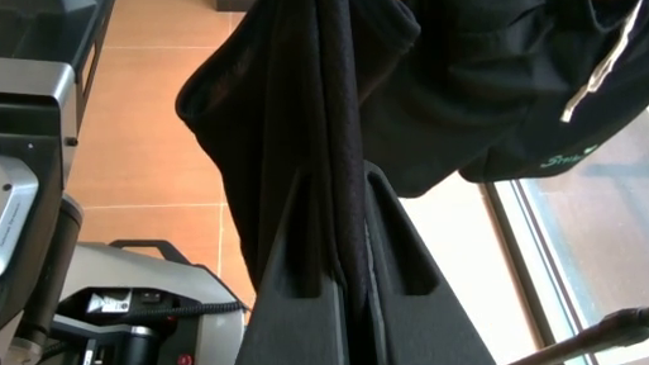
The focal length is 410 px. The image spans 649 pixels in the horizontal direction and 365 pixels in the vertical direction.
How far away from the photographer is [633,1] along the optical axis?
1.517 feet

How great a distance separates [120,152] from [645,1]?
1433mm

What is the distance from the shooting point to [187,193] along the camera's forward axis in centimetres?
133.6

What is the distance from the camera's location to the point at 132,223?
1.26 metres

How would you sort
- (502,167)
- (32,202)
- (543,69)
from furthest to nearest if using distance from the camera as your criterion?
(502,167)
(543,69)
(32,202)

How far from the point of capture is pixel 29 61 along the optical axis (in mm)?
419

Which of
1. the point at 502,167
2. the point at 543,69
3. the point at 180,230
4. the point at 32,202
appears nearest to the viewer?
the point at 32,202

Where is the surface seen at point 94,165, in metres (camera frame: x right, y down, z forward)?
(-0.801, -0.059, 1.369)

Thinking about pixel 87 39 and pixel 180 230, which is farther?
pixel 180 230

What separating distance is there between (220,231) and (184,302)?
369mm

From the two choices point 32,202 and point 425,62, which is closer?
point 32,202

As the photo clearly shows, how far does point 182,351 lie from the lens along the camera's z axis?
86.6 centimetres

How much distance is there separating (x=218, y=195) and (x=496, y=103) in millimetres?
970

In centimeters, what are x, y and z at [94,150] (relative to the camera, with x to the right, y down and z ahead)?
(-82.0, -11.4, 140.2)

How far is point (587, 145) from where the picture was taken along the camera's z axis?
0.70 m

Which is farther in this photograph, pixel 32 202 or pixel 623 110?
pixel 623 110

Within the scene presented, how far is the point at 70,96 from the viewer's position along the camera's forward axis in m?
0.43

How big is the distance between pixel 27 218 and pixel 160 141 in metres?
1.15

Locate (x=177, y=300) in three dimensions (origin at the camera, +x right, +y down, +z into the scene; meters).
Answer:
(-0.344, 0.276, 0.928)

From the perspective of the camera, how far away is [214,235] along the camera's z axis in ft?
4.13

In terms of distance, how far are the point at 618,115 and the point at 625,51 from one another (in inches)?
6.56

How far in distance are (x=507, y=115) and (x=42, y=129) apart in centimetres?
59.0

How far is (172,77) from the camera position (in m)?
1.62
